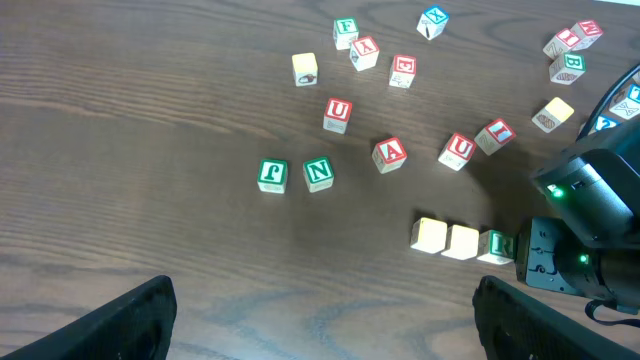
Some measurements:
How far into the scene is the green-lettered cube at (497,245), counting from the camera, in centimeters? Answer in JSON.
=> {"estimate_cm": 35.5}
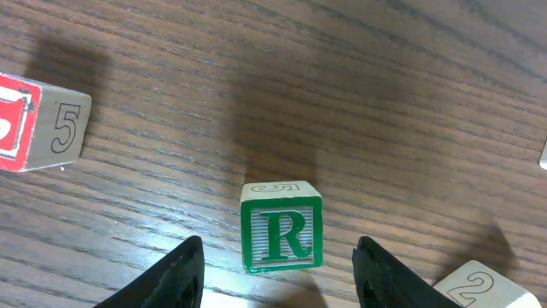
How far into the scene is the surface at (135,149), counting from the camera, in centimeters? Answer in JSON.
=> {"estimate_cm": 12.6}
